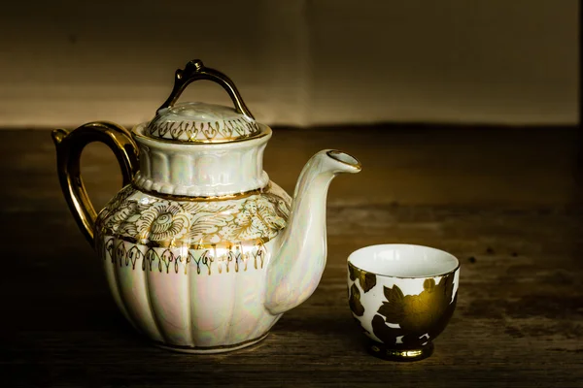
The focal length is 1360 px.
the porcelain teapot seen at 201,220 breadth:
18.0 cm
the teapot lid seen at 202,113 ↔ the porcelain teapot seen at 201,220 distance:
7.6 cm
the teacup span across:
7.3 cm
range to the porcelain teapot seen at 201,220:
91.1 cm
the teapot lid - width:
6.5 cm
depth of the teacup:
90.8 cm
